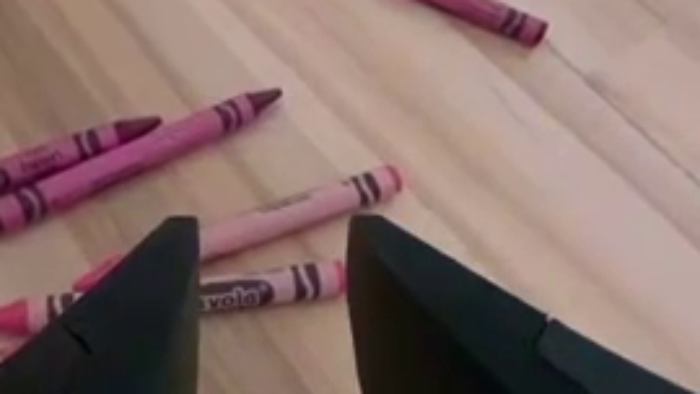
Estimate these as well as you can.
Pixel column 397, row 141 or pixel column 237, row 369: which one is nearer the camera? -> pixel column 237, row 369
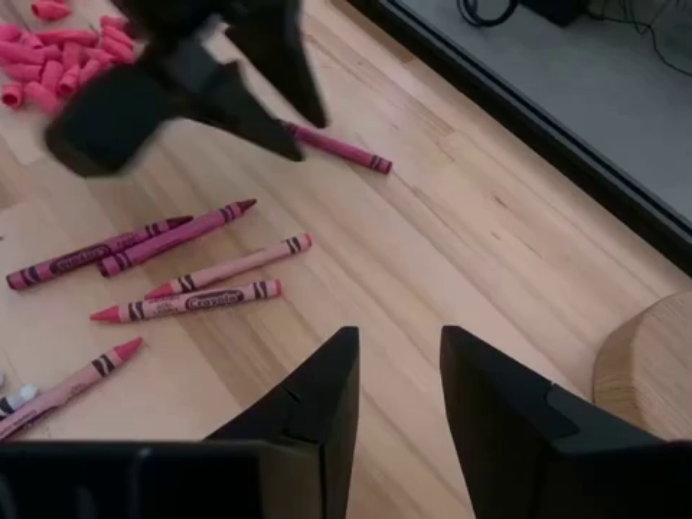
Pixel column 97, row 294 or pixel column 379, row 245: which one is nearer the camera? -> pixel column 97, row 294
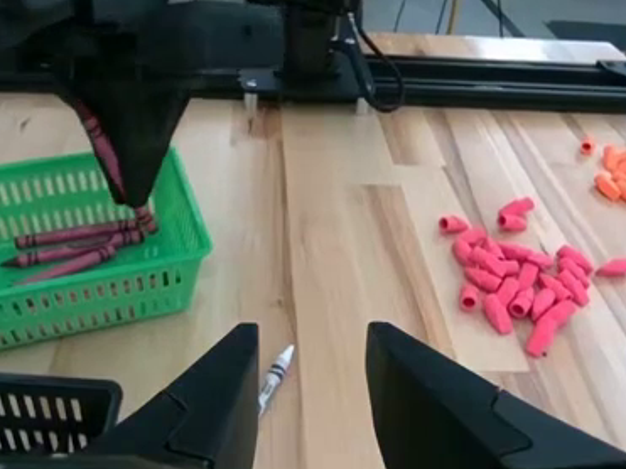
Pixel column 348, row 294 or pixel column 427, row 105: which one is nearer the camera? -> pixel column 348, row 294
